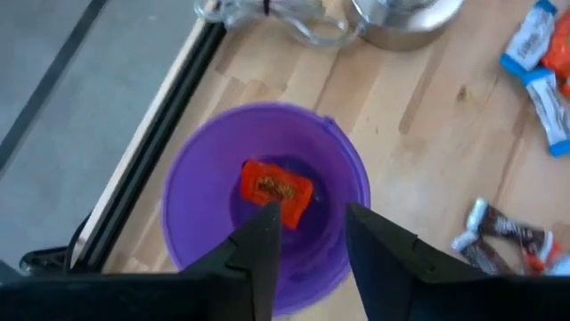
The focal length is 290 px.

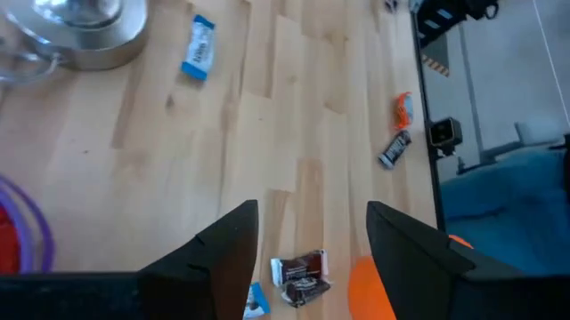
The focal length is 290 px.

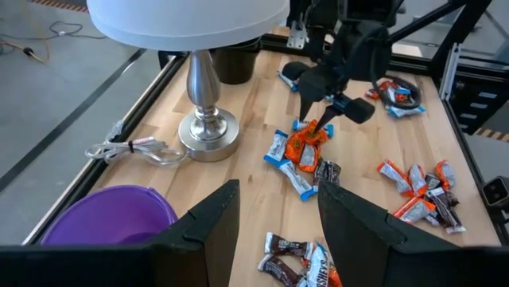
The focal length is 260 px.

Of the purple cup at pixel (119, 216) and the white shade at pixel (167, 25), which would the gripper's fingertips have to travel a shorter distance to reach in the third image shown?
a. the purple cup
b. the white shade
b. the white shade
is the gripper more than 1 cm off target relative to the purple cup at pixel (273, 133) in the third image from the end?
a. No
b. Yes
b. Yes
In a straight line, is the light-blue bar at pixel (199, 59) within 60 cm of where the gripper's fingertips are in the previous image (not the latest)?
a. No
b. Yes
b. Yes
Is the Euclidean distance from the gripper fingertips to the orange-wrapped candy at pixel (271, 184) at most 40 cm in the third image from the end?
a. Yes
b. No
a. Yes
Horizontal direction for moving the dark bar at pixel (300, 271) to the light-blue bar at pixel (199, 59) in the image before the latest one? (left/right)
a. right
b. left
b. left
